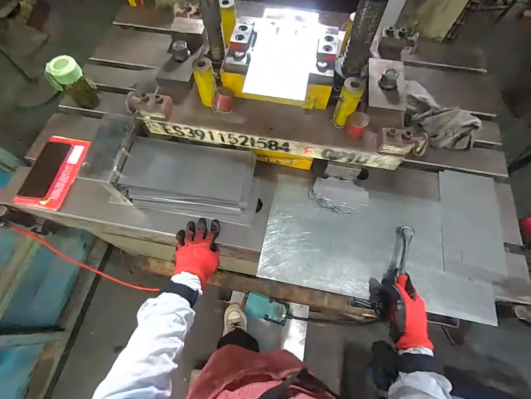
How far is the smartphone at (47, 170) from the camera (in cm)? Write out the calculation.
Opposite edges: (60, 142), (30, 197)
Physical size parallel to the image plane: about 15.7 cm
Apparent size = sqrt((60 - 30)^2 + (197 - 142)^2) = 63 px
Focal length: about 260 px
Depth = focal length * physical size / apparent size = 260 * 15.7 / 63 = 64.8 cm
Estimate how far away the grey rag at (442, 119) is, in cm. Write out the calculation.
Opposite edges: (405, 84), (482, 127)
Physical size parallel to the image plane: about 23.4 cm
Apparent size = sqrt((482 - 405)^2 + (127 - 84)^2) = 88 px
Depth = focal length * physical size / apparent size = 260 * 23.4 / 88 = 69.1 cm
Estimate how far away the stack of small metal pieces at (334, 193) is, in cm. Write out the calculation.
Opposite edges: (308, 190), (368, 201)
Physical size parallel to the image plane: about 14.5 cm
Apparent size = sqrt((368 - 308)^2 + (201 - 190)^2) = 61 px
Depth = focal length * physical size / apparent size = 260 * 14.5 / 61 = 61.8 cm
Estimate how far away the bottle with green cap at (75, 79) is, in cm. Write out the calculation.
Opposite edges: (53, 57), (93, 109)
Physical size parallel to the image plane: about 17.4 cm
Apparent size = sqrt((93 - 53)^2 + (109 - 57)^2) = 66 px
Depth = focal length * physical size / apparent size = 260 * 17.4 / 66 = 68.5 cm
